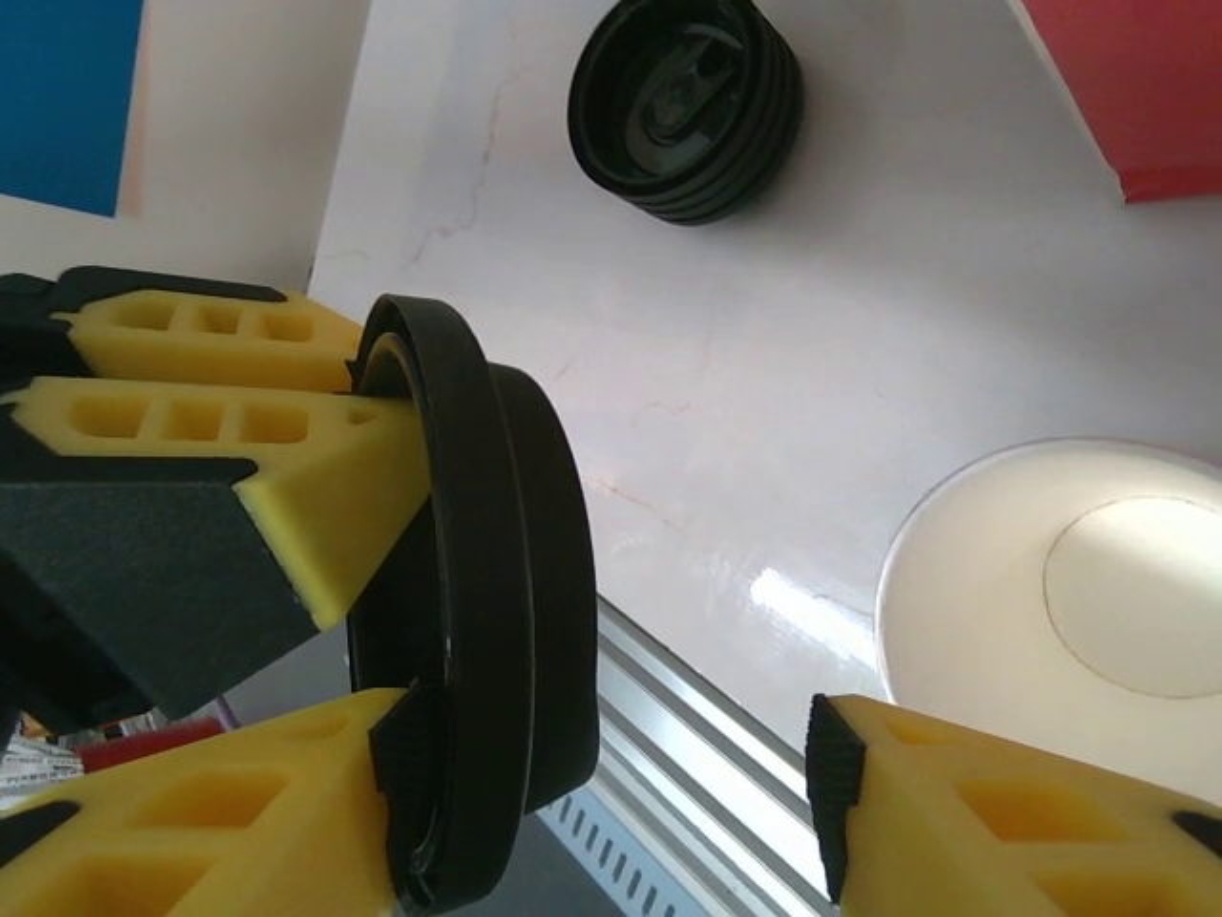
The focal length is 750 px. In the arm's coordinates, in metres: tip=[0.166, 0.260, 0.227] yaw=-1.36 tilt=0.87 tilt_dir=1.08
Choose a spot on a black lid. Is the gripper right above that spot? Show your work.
Black lid: at (684, 100)
Going straight down, the gripper lands at: (975, 605)
Gap right in the image ≈ -0.119 m
Gap up in the image ≈ 0.193 m
Image right, in the arm's axes = (cos(yaw), sin(yaw)) = (cos(-1.36), sin(-1.36)) = (0.209, -0.978)
Image up, in the arm's axes = (-sin(yaw), cos(yaw)) = (0.978, 0.209)
Move = gap right × image right + gap up × image up = -0.119 × (0.209, -0.978) + 0.193 × (0.978, 0.209) = (0.164, 0.157) m
Goal = tip + move = (0.166, 0.260) + (0.164, 0.157) = (0.330, 0.417) m
Length of the move = √(0.164² + 0.157²) = 0.227 m
Lined up (within 0.02 m)? 0.227 ≥ 0.02, so no
